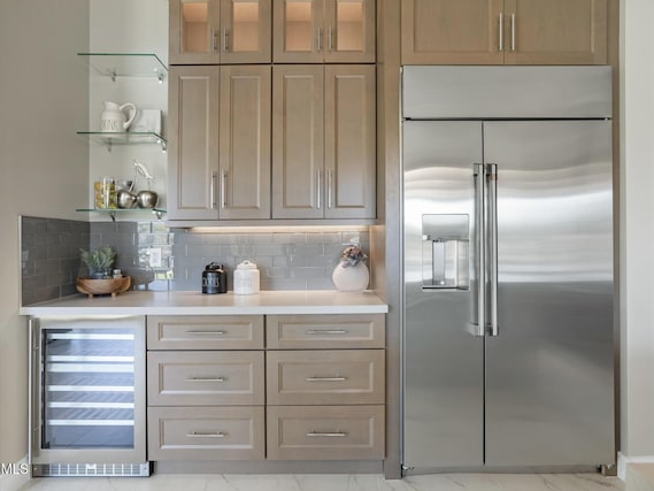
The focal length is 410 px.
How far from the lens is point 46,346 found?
212cm

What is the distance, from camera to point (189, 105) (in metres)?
2.43

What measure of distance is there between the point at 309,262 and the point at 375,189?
717 millimetres

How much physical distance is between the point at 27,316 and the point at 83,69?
163 centimetres

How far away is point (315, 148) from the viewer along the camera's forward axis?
245 cm

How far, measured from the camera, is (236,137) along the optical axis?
2450 mm

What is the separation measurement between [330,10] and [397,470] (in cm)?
265

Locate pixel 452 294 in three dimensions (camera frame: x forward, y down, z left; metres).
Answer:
(2.15, 0.26, -0.65)

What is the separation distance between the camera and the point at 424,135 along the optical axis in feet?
7.03

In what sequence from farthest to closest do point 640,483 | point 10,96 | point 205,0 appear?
point 205,0
point 10,96
point 640,483

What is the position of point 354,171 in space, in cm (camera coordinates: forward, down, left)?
(246, -44, -16)

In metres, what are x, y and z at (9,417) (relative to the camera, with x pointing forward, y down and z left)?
(1.98, 0.86, 1.58)

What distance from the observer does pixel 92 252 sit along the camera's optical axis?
2709 mm

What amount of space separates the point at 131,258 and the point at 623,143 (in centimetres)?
307

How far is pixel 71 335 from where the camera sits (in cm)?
212

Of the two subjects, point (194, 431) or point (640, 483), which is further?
point (194, 431)

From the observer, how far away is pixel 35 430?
2.10 m

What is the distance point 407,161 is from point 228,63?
1.25m

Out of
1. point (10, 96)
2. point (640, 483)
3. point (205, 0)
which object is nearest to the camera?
point (640, 483)

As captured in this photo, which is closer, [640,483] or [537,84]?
[640,483]

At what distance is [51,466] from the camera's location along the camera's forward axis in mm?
2147

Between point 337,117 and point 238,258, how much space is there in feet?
3.77
